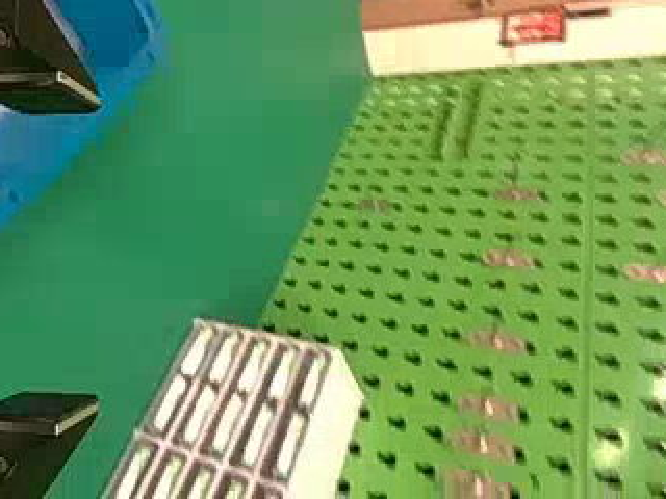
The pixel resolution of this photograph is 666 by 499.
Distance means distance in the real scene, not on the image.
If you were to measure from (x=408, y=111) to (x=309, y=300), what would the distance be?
0.54 m

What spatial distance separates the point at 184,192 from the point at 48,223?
190 mm

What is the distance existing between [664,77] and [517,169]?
372 millimetres

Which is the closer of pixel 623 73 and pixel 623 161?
pixel 623 161

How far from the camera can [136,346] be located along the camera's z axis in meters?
0.53

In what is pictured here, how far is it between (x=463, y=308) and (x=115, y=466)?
0.53m

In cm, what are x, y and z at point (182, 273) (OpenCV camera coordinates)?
(-20.2, 3.2, 58.8)

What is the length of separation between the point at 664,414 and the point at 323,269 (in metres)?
0.52

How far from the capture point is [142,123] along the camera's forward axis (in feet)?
1.65

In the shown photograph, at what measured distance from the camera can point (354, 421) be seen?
618mm

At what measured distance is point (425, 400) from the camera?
24.68 inches

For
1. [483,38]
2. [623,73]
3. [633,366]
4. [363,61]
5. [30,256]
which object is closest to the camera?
[30,256]

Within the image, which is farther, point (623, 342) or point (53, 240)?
point (623, 342)

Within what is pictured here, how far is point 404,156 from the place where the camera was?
959mm

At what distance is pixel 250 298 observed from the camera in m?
0.75

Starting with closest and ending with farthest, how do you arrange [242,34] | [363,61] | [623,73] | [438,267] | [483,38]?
[242,34]
[438,267]
[623,73]
[363,61]
[483,38]

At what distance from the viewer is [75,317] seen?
17.60 inches

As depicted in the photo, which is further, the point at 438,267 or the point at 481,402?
the point at 438,267

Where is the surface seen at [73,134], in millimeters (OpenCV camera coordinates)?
(-191, -85, 319)

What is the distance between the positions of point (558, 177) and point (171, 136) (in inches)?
26.01

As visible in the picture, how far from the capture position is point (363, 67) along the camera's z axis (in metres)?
1.13

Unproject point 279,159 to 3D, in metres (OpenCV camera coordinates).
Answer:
(-0.095, -0.160, 0.792)

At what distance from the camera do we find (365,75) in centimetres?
115.3
